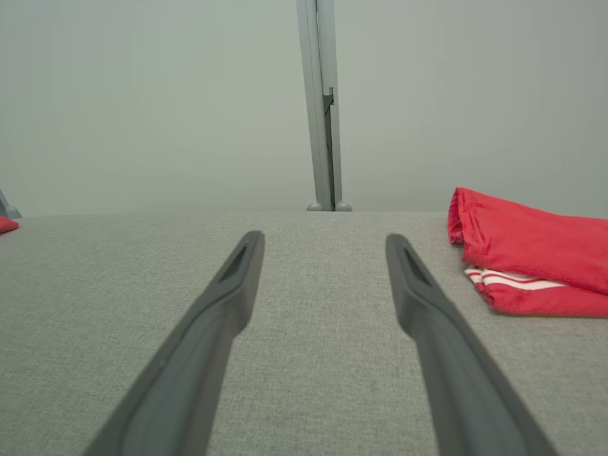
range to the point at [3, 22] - 0.70 m.
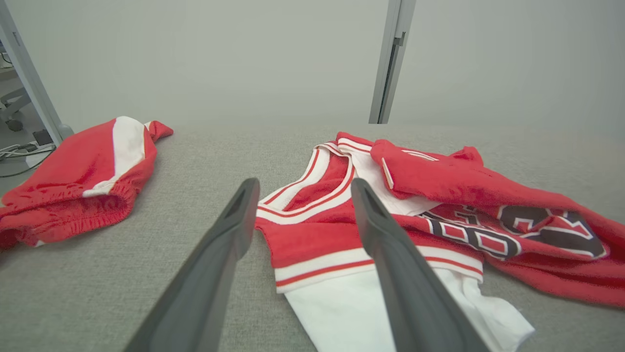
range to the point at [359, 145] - 0.31 m.
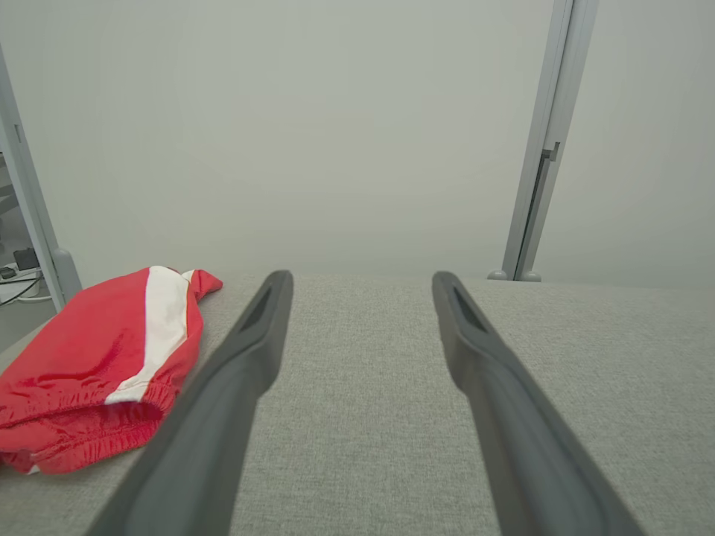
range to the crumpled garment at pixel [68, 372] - 0.26 m.
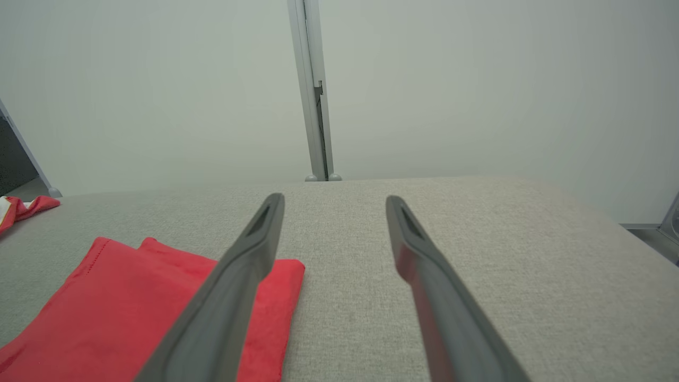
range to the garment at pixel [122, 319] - 0.19 m.
